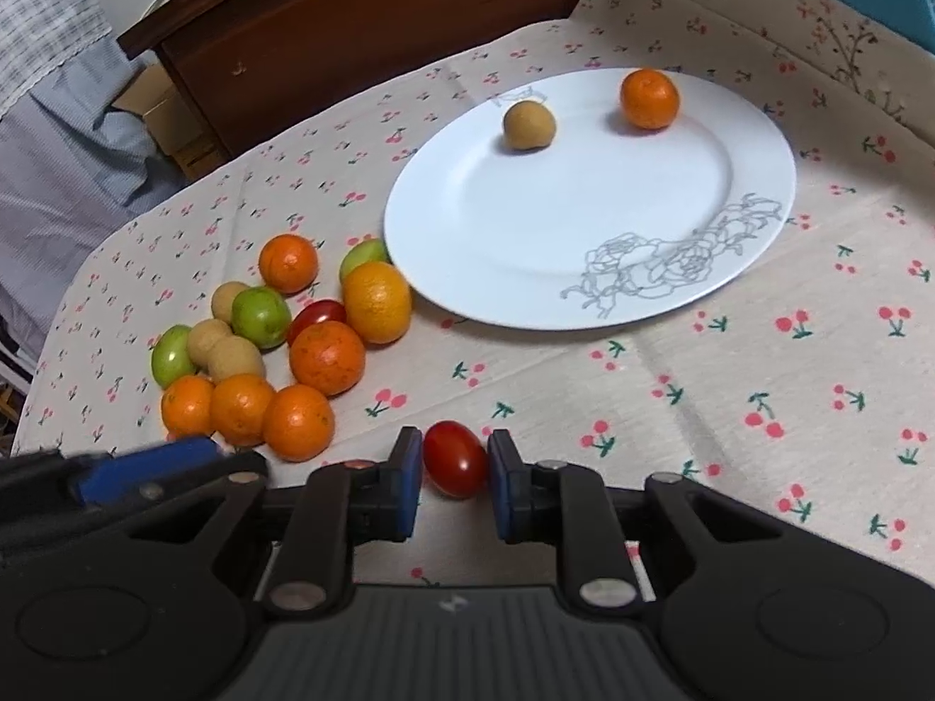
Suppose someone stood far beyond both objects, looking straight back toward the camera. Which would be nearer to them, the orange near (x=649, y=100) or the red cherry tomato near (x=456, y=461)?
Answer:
the orange
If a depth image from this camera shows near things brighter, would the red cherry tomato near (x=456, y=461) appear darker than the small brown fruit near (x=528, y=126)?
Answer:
no
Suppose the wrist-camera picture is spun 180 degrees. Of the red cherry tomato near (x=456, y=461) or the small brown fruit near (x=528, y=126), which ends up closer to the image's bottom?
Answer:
the small brown fruit
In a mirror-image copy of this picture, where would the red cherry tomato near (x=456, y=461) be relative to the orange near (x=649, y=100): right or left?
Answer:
right
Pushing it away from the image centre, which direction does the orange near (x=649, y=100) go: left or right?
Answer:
right
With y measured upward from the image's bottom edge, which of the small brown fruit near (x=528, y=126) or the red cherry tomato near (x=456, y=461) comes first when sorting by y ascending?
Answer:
the red cherry tomato
